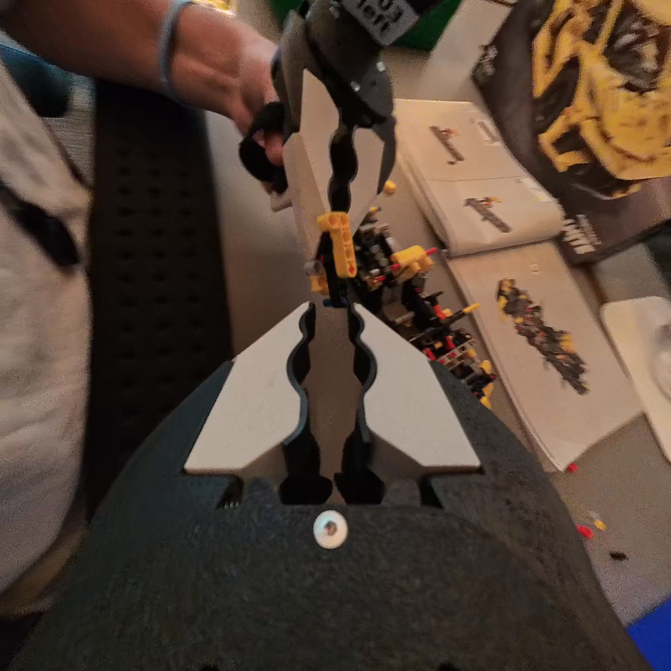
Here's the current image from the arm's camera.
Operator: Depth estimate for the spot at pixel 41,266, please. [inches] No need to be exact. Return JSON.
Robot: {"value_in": 7}
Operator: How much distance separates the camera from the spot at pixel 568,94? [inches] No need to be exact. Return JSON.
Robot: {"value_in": 15}
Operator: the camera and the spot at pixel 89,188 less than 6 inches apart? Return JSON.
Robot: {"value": false}
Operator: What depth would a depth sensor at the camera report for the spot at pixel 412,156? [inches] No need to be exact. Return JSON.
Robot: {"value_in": 15}
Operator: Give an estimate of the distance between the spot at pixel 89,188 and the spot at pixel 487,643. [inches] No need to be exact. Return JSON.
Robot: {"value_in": 14}
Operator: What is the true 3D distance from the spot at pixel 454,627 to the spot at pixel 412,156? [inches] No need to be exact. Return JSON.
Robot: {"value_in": 18}
